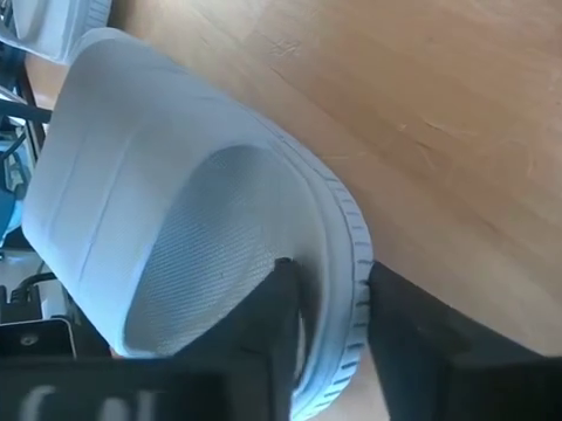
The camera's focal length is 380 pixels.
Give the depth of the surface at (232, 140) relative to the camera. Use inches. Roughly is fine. I'd say 5 inches.
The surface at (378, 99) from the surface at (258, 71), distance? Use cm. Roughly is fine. Approximately 6 centimetres.
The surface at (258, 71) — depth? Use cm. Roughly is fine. Somewhere near 17 centimetres.
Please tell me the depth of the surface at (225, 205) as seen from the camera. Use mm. I'd estimate 134 millimetres.
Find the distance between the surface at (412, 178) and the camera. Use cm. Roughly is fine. Roughly 11 centimetres from the viewpoint.
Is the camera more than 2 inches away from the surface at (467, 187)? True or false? True
